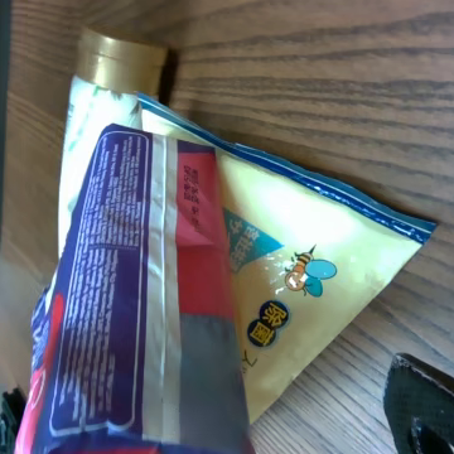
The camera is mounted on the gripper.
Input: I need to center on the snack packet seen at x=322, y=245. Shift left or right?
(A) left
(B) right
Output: (B)
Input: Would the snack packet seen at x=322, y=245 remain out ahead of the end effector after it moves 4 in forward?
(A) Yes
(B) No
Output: (B)
